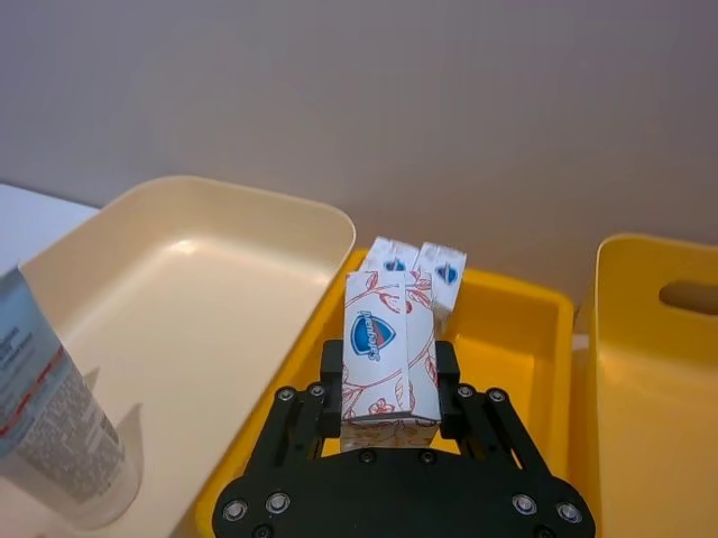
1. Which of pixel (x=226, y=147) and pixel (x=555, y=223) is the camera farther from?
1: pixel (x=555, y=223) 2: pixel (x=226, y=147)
2: pixel (x=226, y=147)
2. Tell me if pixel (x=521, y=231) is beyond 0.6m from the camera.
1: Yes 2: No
2: No
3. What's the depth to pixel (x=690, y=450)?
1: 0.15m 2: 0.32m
2: 0.32m
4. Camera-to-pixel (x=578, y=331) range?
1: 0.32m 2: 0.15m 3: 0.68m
1: 0.32m
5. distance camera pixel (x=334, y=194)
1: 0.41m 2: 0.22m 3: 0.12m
1: 0.41m
